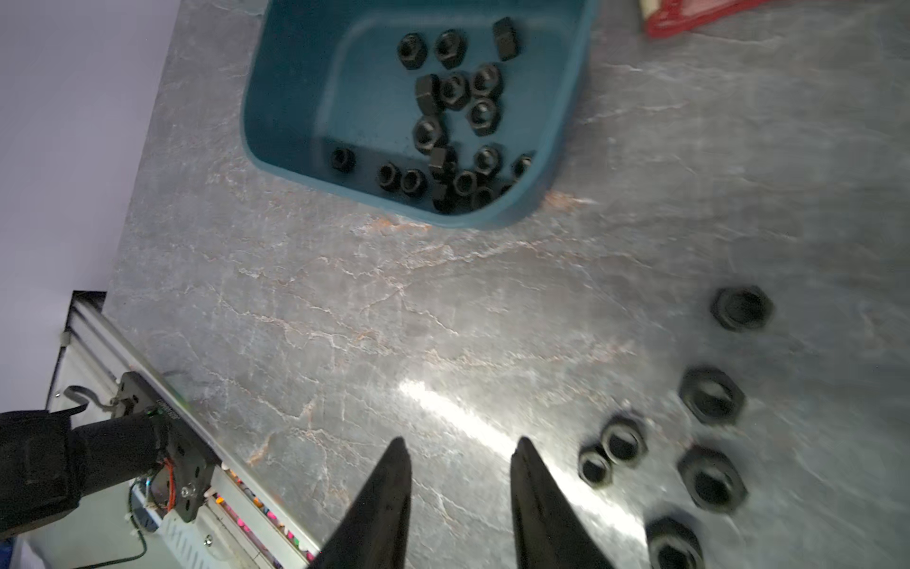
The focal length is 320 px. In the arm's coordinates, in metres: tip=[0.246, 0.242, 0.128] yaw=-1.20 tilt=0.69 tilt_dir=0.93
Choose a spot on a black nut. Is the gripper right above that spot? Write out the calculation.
Black nut: pixel (712, 481)
Where the gripper would land: (531, 385)
Gap right in the image ≈ 0.089 m
Gap up in the image ≈ -0.033 m
Image right, in the arm's axes = (cos(yaw), sin(yaw)) = (cos(-1.20), sin(-1.20)) = (0.362, -0.932)
Image up, in the arm's axes = (-sin(yaw), cos(yaw)) = (0.932, 0.362)
Move = gap right × image right + gap up × image up = 0.089 × (0.362, -0.932) + (-0.033) × (0.932, 0.362) = (0.001, -0.095) m
Target = tip + move = (0.246, 0.242) + (0.001, -0.095) = (0.247, 0.147) m
Length of the move = √(0.001² + (-0.095)²) = 0.095 m
Lined up (within 0.02 m)? 0.095 ≥ 0.02, so no
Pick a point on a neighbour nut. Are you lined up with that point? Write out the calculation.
Neighbour nut: pixel (481, 111)
Where the gripper would land: (531, 385)
Gap right in the image ≈ -0.030 m
Gap up in the image ≈ 0.174 m
Image right, in the arm's axes = (cos(yaw), sin(yaw)) = (cos(-1.20), sin(-1.20)) = (0.362, -0.932)
Image up, in the arm's axes = (-sin(yaw), cos(yaw)) = (0.932, 0.362)
Move = gap right × image right + gap up × image up = -0.030 × (0.362, -0.932) + 0.174 × (0.932, 0.362) = (0.151, 0.091) m
Target = tip + move = (0.246, 0.242) + (0.151, 0.091) = (0.397, 0.333) m
Length of the move = √(0.151² + 0.091²) = 0.176 m
Lined up (within 0.02 m)? 0.176 ≥ 0.02, so no
